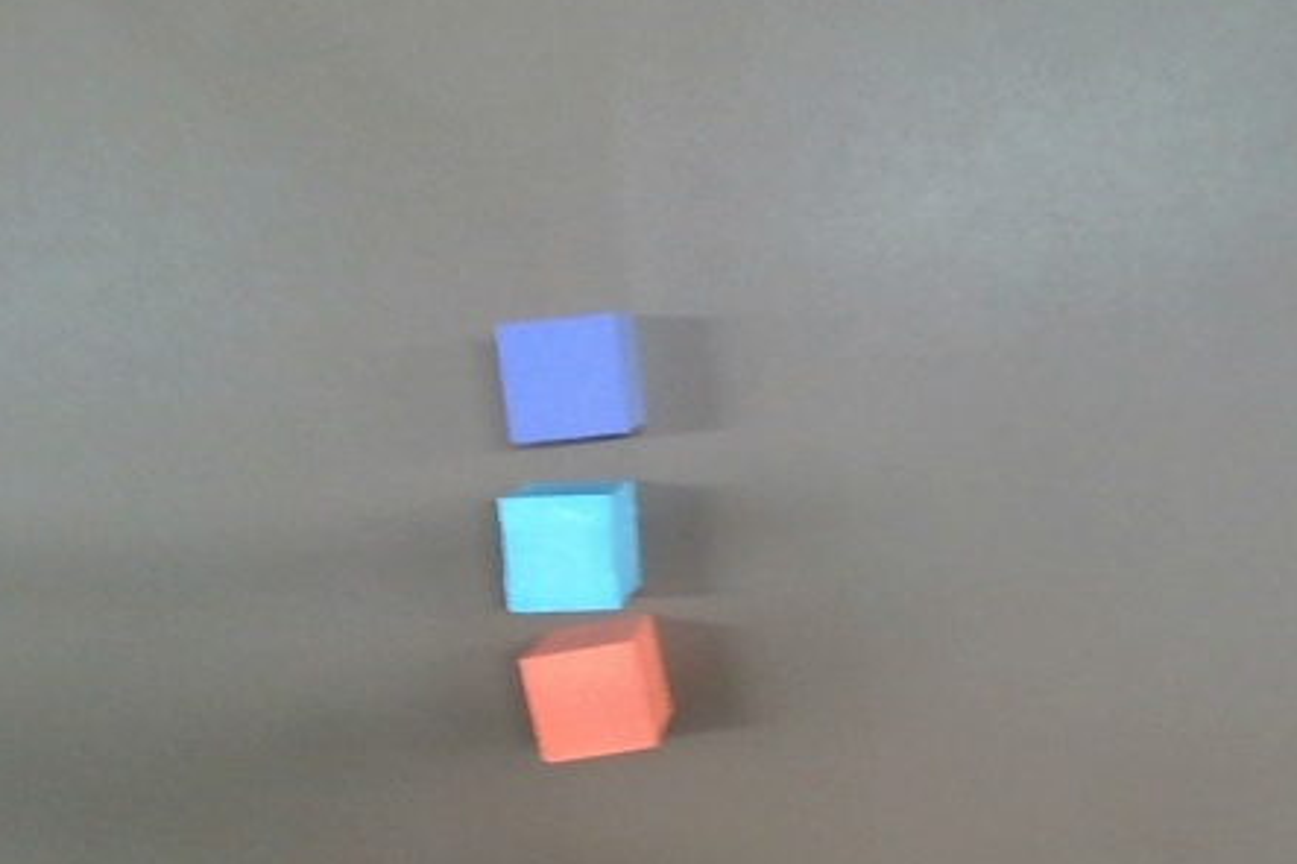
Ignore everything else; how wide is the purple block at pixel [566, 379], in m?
Probably around 0.069 metres.
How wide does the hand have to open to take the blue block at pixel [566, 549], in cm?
I'd say 7.2 centimetres.
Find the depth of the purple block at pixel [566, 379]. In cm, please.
It's 56.5 centimetres away.
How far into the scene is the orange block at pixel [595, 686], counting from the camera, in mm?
606 millimetres from the camera.
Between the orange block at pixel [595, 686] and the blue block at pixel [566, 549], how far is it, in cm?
About 7.8 centimetres, straight-line.
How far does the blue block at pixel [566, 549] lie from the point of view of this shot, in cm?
The depth is 58.1 centimetres.
